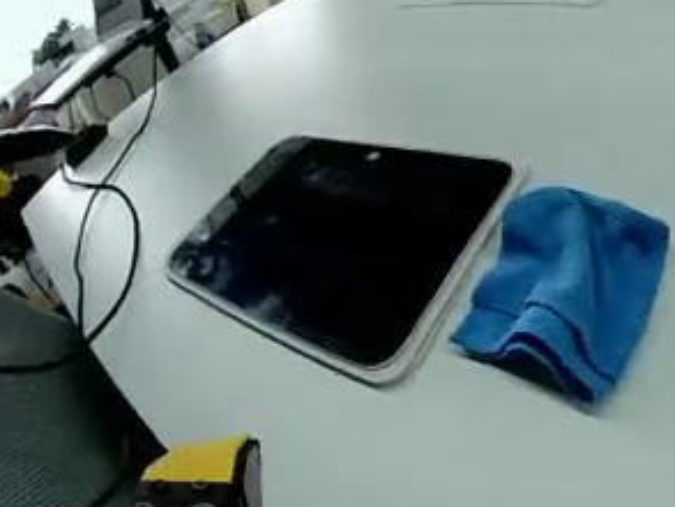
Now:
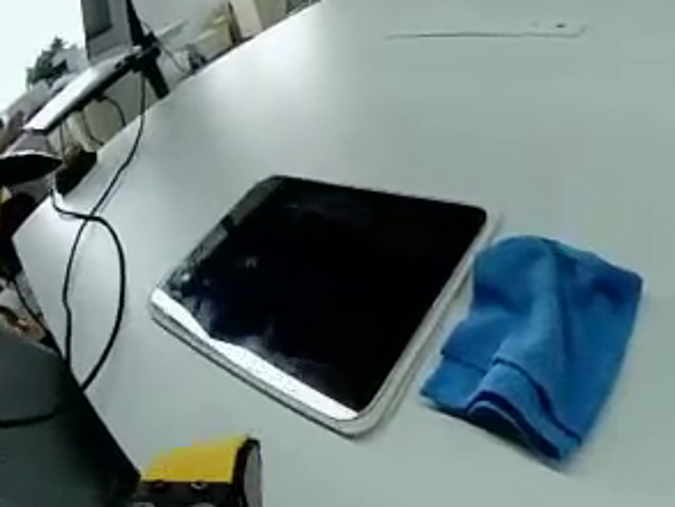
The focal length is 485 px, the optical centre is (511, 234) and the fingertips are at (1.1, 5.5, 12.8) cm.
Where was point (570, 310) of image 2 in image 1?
[600, 258]
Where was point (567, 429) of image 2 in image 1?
[601, 371]
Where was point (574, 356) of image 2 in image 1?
[604, 302]
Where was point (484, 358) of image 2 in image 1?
[516, 303]
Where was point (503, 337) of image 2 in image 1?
[533, 283]
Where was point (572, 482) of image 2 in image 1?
[605, 427]
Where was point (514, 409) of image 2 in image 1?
[550, 349]
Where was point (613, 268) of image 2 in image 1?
[642, 216]
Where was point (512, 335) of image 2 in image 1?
[543, 280]
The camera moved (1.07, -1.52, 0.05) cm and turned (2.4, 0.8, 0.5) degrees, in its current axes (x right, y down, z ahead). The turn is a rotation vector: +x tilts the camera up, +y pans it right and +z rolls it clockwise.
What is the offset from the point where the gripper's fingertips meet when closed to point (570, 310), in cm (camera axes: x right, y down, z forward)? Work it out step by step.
Same point in image 1: (600, 258)
Lens distortion: small
Without the rotation = (600, 258) rotated by (-2.4, -0.8, -0.5) degrees = (594, 278)
Disparity in y = 278 - 310 = -32 px
Pixels from centre = 278 - 234 = 44 px
Depth = (focal length · move down - pixels from centre · move ahead) / disparity = (485 · (-1.52) - 44 · 0.05) / (-32) = (-737.2 - 2.2) / (-32) = -739.4 / (-32) = 23.1 cm
Right of the camera = (x - centre x) · depth / focal length = (570 - 511) · 23.1 / 485 = 2.8 cm
Down from the camera = (y - centre y) · depth / focal length = (310 - 234) · 23.1 / 485 = 3.6 cm
From the fingertips = (right, down, depth) - fingertips = (2.8, 3.6, 23.1) - (1.1, 5.5, 12.8) = (1.7, -1.9, 10.3) cm
Is that point where the fingertips would close? no
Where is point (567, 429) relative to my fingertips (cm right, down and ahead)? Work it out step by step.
Same point in image 1: (601, 371)
Lens distortion: too large to triangulate
Depth by eye ≈ 18.4 cm
Right of the camera ≈ 2.3 cm
Down from the camera ≈ 7.9 cm
From the fingertips = (right, down, depth) - fingertips = (2.3, 7.9, 18.4) - (1.1, 5.5, 12.8) = (1.2, 2.4, 5.6) cm
Is that point where the fingertips would close? no
